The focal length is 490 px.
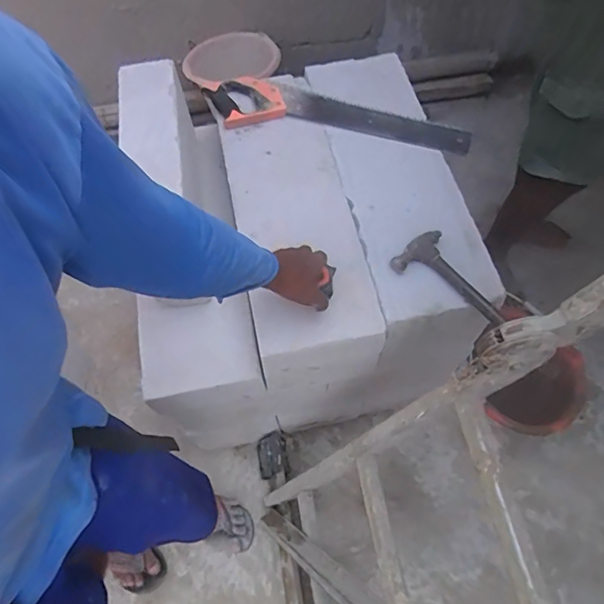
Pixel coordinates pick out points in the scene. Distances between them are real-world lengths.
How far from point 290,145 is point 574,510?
1.039 metres

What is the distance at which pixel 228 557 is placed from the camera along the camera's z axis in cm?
111.7

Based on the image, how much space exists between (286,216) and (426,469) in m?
0.729

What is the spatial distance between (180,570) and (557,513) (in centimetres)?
87.2

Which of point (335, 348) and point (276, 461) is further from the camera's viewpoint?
point (276, 461)

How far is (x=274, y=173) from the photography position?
0.891 metres

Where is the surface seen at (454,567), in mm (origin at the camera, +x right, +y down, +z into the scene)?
(337, 589, 1081)

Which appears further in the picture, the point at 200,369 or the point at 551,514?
the point at 551,514

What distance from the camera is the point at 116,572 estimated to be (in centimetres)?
104.5

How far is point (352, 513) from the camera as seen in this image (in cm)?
113.3

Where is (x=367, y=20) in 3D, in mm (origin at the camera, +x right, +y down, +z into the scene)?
(208, -894, 1549)

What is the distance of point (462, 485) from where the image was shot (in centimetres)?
115.6

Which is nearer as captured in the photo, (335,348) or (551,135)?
(335,348)

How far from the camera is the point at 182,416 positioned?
0.909 m

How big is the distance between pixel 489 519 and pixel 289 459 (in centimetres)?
47.9

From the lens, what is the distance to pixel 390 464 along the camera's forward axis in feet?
3.969

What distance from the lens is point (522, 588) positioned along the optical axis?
1.665ft

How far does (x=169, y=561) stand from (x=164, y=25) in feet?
4.738

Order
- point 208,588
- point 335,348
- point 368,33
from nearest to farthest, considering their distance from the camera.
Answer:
point 335,348 → point 208,588 → point 368,33

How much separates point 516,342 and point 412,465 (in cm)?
81.7

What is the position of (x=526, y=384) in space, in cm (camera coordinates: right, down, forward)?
(48.5, 17.8, 105.4)

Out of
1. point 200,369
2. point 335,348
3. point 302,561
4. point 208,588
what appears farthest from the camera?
point 208,588

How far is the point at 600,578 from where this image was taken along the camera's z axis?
3.505ft
